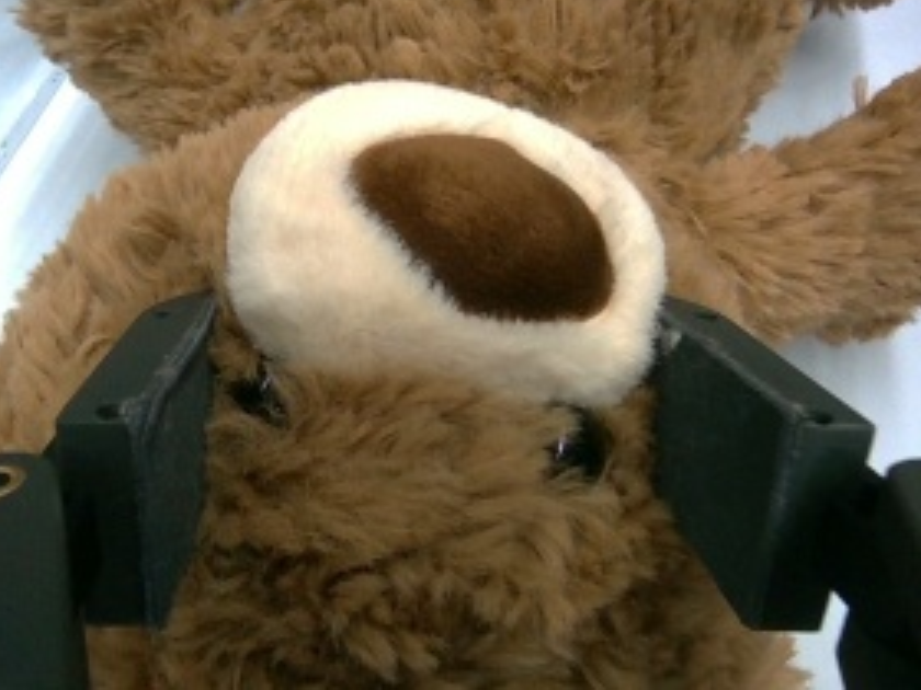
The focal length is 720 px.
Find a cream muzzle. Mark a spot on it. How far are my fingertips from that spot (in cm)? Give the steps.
Where the fingertips would meet: at (422, 343), depth ≈ 11.4 cm
Cream muzzle: at (439, 231), depth ≈ 8.3 cm
Forward = object depth - fingertip depth = 8.3 - 11.4 = -3.1 cm
Right of the fingertips ≈ -0.1 cm
Down from the fingertips ≈ -1.5 cm
Straight-line distance = √(forward² + right² + down²) = √((-3.1)² + (-0.1)² + (-1.5)²) = 3.4 cm
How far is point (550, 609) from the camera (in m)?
0.081
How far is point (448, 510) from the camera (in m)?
0.081
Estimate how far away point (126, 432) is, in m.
0.064
